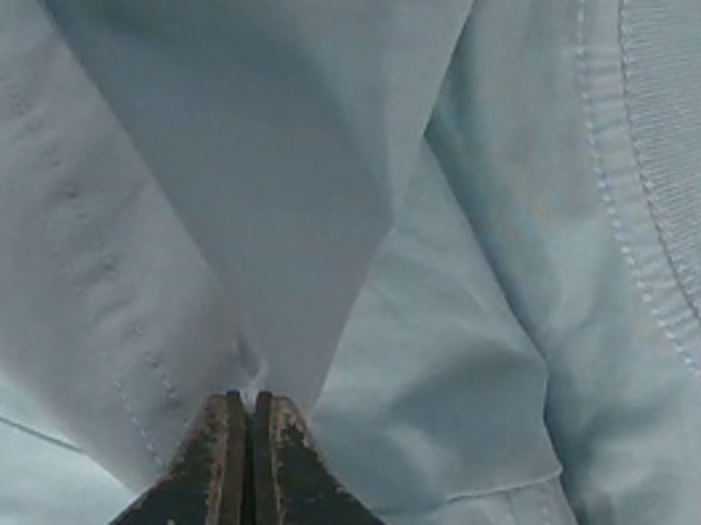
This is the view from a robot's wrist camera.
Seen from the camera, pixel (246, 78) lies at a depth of 21.1 centimeters.
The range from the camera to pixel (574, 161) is 20.2 centimeters.
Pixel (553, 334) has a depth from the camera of 21.9 centimeters.
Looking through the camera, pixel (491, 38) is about 20.4 centimeters away.
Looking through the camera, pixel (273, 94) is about 21.0 centimeters away.
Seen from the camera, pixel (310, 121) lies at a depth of 20.9 centimeters.
